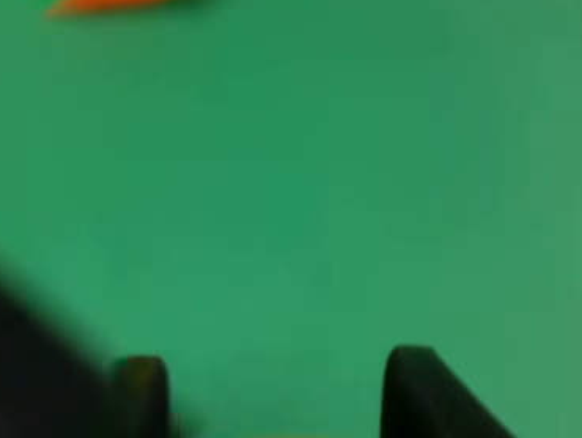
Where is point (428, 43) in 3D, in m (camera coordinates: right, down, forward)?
(0.070, -0.090, 0.494)

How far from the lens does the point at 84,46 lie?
37.1 centimetres

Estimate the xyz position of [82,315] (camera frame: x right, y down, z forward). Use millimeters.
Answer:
(-75, 35, 344)

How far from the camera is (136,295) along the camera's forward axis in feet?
1.178

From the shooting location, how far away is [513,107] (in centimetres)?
52.2

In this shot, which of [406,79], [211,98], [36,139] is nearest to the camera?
[36,139]

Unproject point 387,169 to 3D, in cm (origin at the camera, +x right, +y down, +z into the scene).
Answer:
(4.6, -2.3, 45.5)

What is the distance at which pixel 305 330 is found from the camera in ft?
1.323

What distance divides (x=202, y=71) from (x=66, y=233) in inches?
3.87

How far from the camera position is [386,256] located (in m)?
0.440

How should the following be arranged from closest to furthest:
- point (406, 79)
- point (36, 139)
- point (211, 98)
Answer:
point (36, 139), point (211, 98), point (406, 79)

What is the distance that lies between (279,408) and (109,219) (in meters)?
0.102

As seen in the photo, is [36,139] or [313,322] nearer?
[36,139]

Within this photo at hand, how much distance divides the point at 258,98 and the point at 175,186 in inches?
2.49

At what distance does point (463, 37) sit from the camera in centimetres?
51.2

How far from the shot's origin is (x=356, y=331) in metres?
0.419

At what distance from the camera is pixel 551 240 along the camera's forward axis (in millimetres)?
513

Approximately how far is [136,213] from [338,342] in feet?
0.351

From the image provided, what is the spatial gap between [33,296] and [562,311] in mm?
285

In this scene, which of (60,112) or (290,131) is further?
(290,131)

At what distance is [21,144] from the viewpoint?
1.133ft

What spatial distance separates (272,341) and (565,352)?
180mm

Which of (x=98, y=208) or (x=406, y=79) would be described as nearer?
(x=98, y=208)
